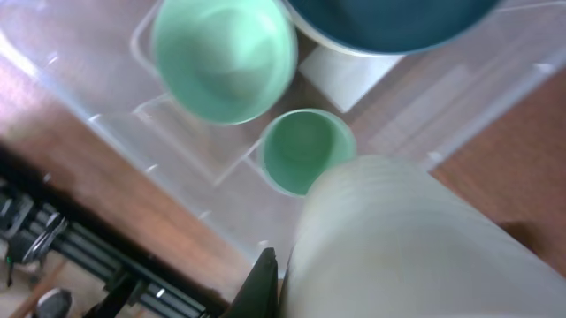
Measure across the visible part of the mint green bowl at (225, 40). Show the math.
True size ≈ 12.0 cm
Edges: (156, 62), (295, 62)
Apparent size = 295 − 156 = 139 px
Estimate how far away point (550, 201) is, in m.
0.341
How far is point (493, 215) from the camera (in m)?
0.349
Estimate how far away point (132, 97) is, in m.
0.325
